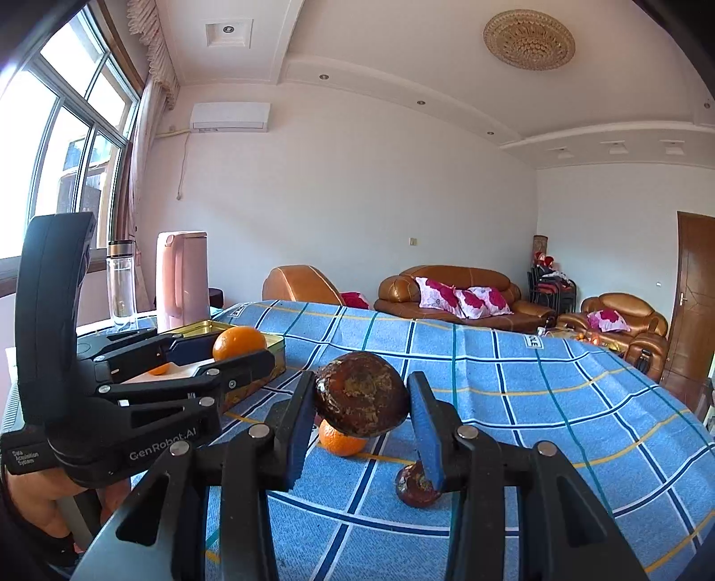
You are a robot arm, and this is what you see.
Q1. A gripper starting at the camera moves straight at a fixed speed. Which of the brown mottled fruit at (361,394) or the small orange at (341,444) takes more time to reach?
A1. the small orange

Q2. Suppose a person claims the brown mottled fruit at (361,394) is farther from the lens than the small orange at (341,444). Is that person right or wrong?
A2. wrong

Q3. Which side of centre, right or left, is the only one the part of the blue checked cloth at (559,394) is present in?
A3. right

